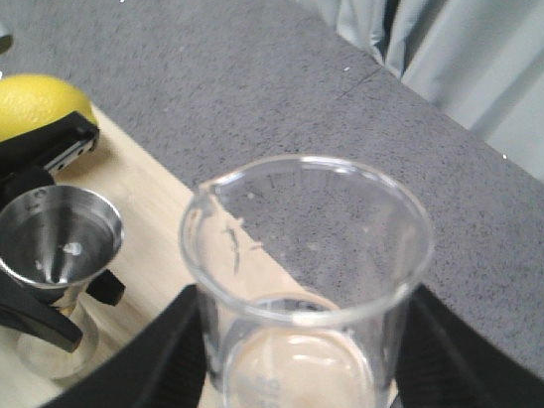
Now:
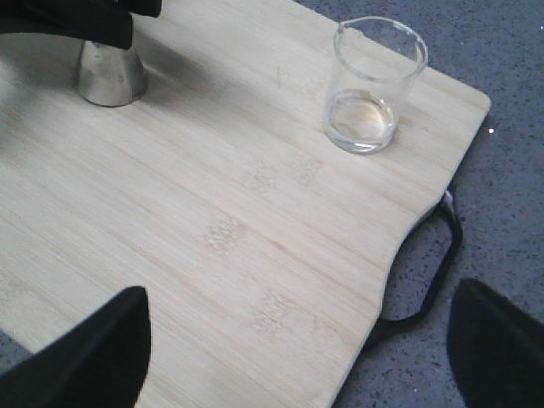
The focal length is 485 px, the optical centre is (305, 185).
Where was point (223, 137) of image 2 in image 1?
out of view
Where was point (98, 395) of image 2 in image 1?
on the gripper
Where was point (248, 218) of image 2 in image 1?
out of view
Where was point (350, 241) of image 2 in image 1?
out of view
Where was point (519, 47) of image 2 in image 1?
[446, 301]
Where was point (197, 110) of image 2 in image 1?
hidden
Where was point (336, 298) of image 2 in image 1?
out of view
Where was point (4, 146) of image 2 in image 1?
out of view
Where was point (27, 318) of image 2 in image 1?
out of view
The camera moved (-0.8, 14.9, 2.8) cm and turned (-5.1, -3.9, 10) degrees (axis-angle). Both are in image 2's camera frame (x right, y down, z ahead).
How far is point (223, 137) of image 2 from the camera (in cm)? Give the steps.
Match in image 1: out of view, so can't triangulate
Estimated depth ≈ 28.0 cm
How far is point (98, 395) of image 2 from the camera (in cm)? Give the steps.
Match in image 1: it moves with the camera, so can't triangulate
Estimated depth ≈ 9.2 cm
